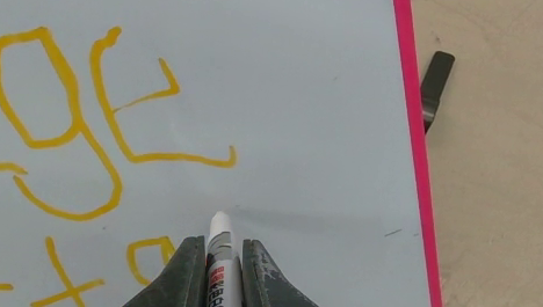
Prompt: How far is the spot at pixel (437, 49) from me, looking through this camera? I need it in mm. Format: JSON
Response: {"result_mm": 389}

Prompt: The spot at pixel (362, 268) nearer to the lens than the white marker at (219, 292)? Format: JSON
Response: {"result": false}

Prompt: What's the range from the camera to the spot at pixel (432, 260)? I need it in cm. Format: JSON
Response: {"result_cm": 24.7}

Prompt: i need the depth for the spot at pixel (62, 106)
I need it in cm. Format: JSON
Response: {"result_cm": 16.0}

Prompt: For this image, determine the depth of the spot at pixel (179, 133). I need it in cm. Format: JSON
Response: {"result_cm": 17.8}

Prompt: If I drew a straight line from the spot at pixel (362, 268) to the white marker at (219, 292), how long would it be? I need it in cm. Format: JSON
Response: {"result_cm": 13.7}

